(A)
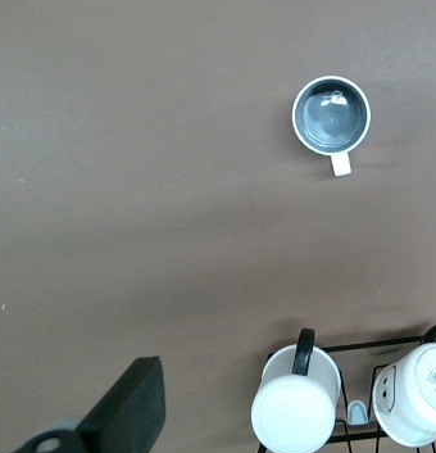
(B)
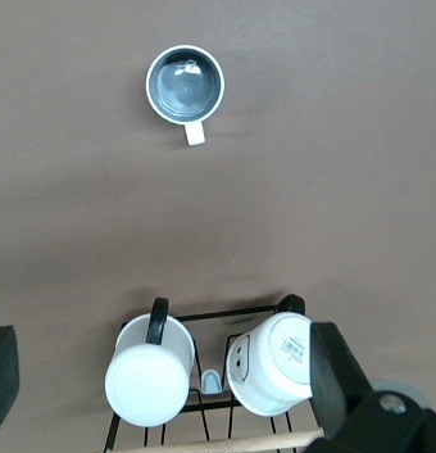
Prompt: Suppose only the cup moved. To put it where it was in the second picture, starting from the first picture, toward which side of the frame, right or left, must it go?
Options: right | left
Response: left

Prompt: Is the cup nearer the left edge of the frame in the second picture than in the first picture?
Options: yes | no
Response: yes

